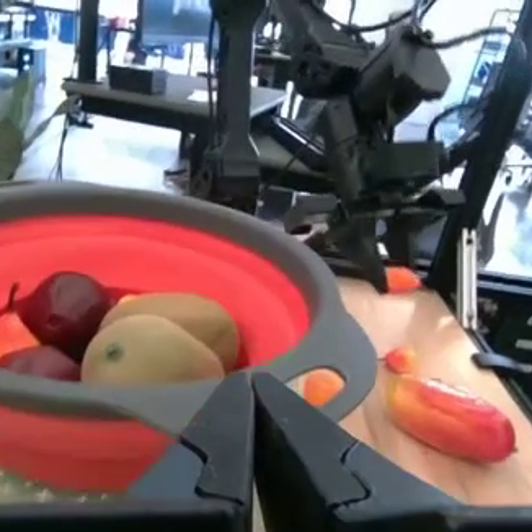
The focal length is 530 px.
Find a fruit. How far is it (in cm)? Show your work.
Location: (144, 351)
Opposite edges: (87, 352), (206, 347)
Size in pixels = sqrt((206 - 87)^2 + (352 - 347)^2) = 119 px
Physical size: about 4.6 cm
Distance = focal length * physical size / size in pixels = 530 * 4.6 / 119 = 20.5 cm
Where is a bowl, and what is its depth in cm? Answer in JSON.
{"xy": [74, 434], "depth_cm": 17.7}
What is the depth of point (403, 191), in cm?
50.2
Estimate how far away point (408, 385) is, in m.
0.51
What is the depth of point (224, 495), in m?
0.06
